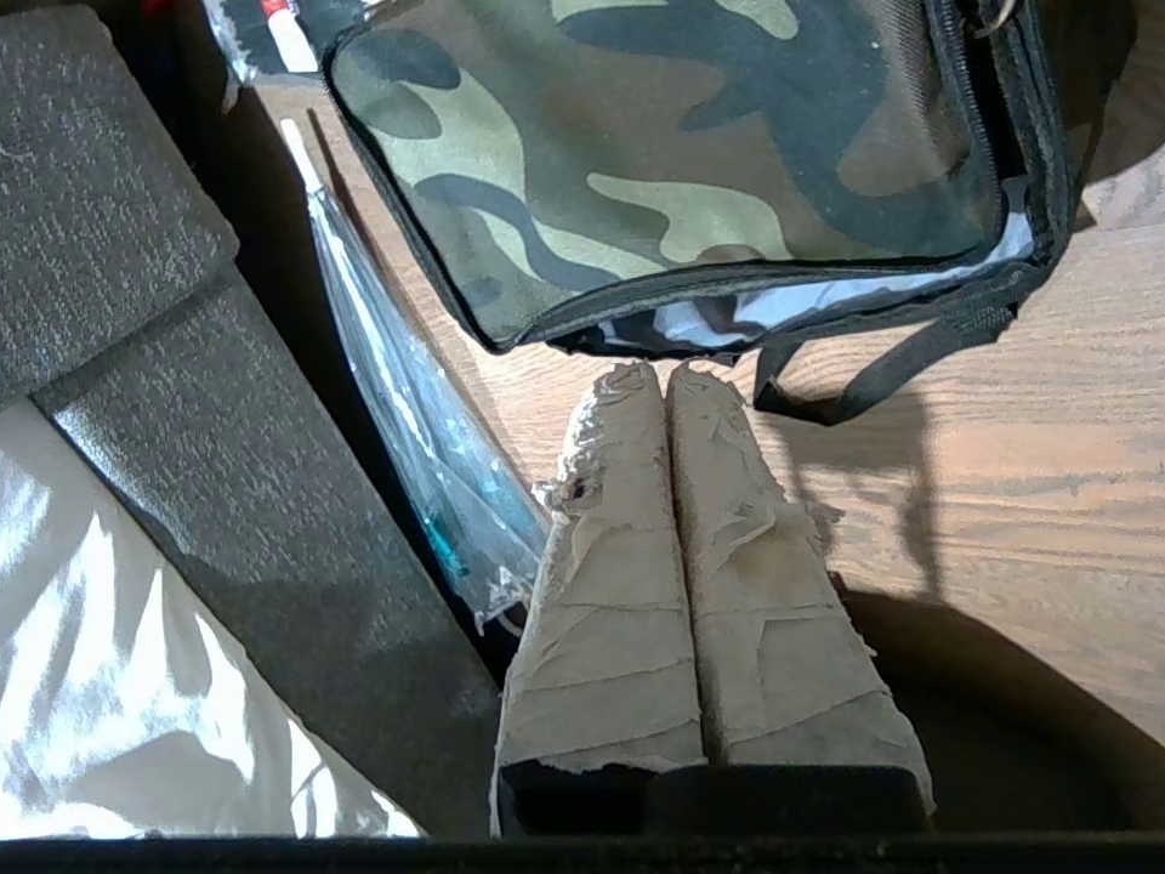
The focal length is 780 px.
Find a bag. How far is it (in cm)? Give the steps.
Location: (695, 177)
Edge pixels: (393, 211), (1073, 211)
Span in the image = 1073 − 393 = 680 px
Physical span ≈ 32.6 cm
Distance = focal length × physical span / span in the image = 780 × 32.6 / 680 = 37.4 cm
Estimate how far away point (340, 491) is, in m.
0.843
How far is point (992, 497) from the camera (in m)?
0.567
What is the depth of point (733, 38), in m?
0.292
